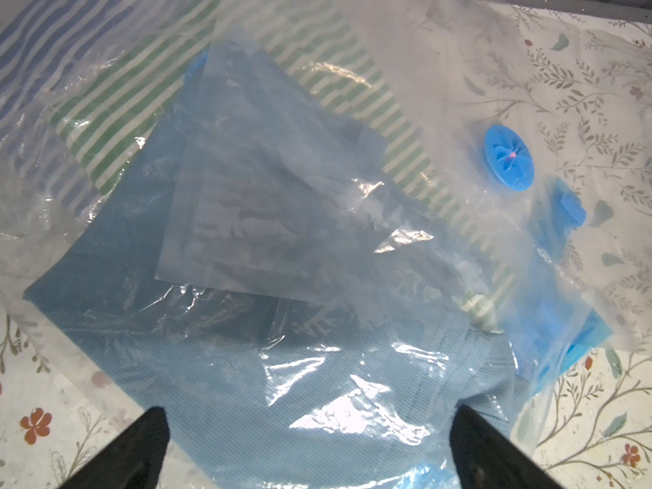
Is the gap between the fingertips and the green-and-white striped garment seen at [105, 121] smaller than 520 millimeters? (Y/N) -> Y
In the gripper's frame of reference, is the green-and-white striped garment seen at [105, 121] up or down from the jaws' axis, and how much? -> 76 millimeters up
